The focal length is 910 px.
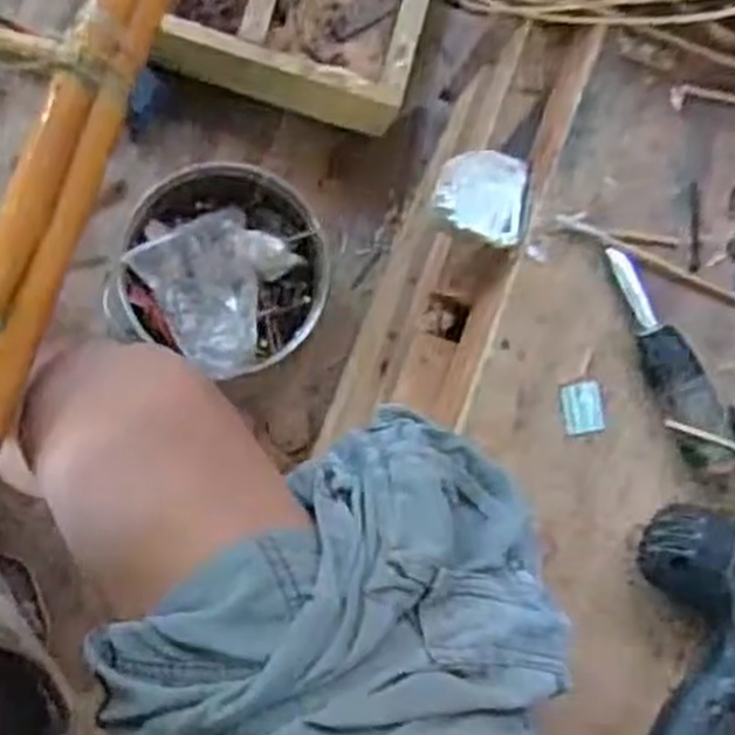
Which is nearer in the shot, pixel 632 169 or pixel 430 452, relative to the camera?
pixel 430 452

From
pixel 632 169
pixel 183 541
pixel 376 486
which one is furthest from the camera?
pixel 632 169

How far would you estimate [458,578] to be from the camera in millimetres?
454

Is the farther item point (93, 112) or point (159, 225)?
point (159, 225)

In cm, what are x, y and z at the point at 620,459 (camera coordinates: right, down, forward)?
(14.0, 5.5, 54.8)

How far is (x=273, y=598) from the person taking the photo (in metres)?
0.402

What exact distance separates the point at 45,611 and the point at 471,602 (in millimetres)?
438

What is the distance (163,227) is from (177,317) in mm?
91

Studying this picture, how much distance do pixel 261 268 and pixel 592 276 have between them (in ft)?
0.985

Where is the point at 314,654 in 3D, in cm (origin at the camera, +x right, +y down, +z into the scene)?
(-2.3, 12.8, 39.3)

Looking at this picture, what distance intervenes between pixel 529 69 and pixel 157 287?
309mm

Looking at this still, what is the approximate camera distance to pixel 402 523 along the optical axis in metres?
0.453

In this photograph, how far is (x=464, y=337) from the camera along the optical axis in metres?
0.605

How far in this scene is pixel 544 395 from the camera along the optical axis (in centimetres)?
54.5

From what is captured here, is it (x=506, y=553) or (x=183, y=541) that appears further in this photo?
(x=506, y=553)

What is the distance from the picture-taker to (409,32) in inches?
31.89

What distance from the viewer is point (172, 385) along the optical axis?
0.438m

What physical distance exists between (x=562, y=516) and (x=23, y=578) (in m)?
0.452

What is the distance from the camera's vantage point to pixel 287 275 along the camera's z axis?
2.579ft

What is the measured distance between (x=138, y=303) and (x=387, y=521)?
37.9 centimetres

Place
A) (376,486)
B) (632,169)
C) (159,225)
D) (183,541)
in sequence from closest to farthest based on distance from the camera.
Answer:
(183,541) < (376,486) < (632,169) < (159,225)

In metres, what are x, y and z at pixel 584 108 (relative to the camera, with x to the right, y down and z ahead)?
(0.117, -0.143, 0.572)

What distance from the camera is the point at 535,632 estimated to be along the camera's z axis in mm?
450
